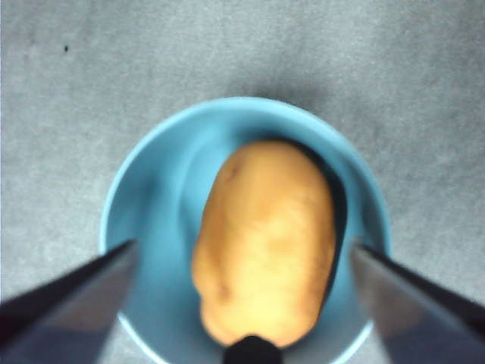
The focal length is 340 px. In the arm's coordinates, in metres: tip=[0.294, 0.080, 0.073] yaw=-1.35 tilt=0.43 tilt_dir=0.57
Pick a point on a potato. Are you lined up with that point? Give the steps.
Potato: at (265, 243)
Going straight down, the gripper lands at: (248, 246)
Error right in the image ≈ 0.007 m
Error up in the image ≈ 0.002 m
Image right, in the arm's axes = (cos(yaw), sin(yaw)) = (cos(-1.35), sin(-1.35)) = (0.219, -0.976)
Image up, in the arm's axes = (-sin(yaw), cos(yaw)) = (0.976, 0.219)
Move = error right × image right + error up × image up = 0.007 × (0.219, -0.976) + 0.002 × (0.976, 0.219) = (0.003, -0.006) m
Target = tip + move = (0.294, 0.080) + (0.003, -0.006) = (0.297, 0.074) m
Distance to move = √(0.003² + (-0.006)²) = 0.007 m
Lined up (within 0.02 m)? 0.007 < 0.02, so yes
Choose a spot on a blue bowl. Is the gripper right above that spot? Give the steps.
Blue bowl: at (151, 227)
Going straight down, the gripper lands at: (248, 246)
Error right in the image ≈ -0.056 m
Error up in the image ≈ 0.001 m
Image right, in the arm's axes = (cos(yaw), sin(yaw)) = (cos(-1.35), sin(-1.35)) = (0.219, -0.976)
Image up, in the arm's axes = (-sin(yaw), cos(yaw)) = (0.976, 0.219)
Move = error right × image right + error up × image up = -0.056 × (0.219, -0.976) + 0.001 × (0.976, 0.219) = (-0.011, 0.055) m
Target = tip + move = (0.294, 0.080) + (-0.011, 0.055) = (0.283, 0.135) m
Distance to move = √((-0.011)² + 0.055²) = 0.056 m
Lined up (within 0.02 m)? 0.056 ≥ 0.02, so no
